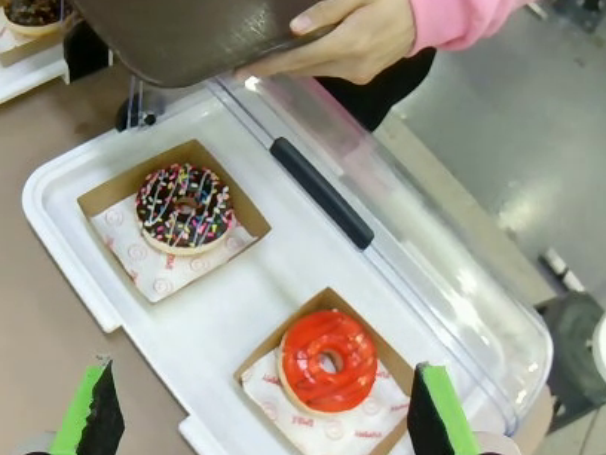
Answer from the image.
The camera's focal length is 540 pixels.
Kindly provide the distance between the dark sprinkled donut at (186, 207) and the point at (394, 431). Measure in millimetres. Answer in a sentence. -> The Euclidean distance from the dark sprinkled donut at (186, 207) to the point at (394, 431) measures 286mm.
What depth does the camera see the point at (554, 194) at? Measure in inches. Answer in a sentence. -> The camera is separated from the point at (554, 194) by 86.5in.
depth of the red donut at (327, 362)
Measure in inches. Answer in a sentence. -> The red donut at (327, 362) appears at a camera distance of 18.7in.
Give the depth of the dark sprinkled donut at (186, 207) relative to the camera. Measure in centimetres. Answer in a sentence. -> The dark sprinkled donut at (186, 207) lies at roughly 49.5cm from the camera.
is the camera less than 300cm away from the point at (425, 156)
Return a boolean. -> true
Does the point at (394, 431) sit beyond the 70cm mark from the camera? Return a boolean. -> false
